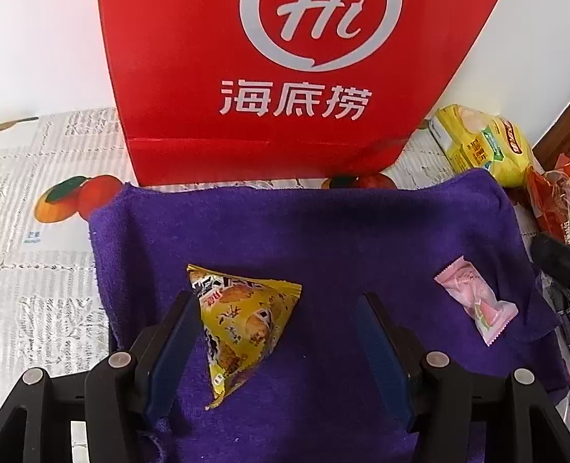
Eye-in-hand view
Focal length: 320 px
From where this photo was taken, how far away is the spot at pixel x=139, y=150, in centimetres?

19.9

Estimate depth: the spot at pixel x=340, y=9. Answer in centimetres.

12.7

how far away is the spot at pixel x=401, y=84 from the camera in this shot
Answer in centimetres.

18.0

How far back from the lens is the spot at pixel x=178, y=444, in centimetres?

13.9

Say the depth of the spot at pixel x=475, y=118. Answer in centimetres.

30.0

